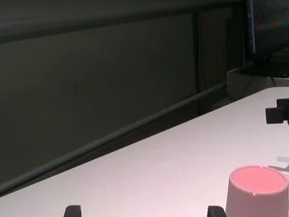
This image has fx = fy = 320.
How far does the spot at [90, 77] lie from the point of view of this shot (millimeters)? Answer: About 1116 mm
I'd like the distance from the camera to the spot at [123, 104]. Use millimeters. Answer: About 1262 mm
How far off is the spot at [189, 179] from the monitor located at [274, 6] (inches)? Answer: About 38.7 in
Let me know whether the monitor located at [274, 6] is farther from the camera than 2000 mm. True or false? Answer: False
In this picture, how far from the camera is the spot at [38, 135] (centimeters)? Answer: About 98.9 cm
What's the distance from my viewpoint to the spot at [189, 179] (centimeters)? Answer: About 46.9 cm
